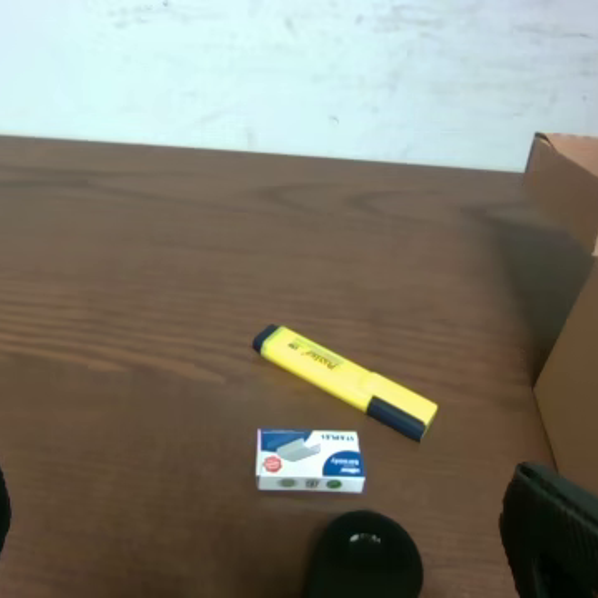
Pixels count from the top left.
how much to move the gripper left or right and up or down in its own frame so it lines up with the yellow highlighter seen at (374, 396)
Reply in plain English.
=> The sideways and vertical offset from the gripper's axis to the yellow highlighter seen at (374, 396) is 7.0 cm to the right and 11.1 cm down.
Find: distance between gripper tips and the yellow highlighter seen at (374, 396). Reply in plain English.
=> About 22.3 cm from the yellow highlighter seen at (374, 396).
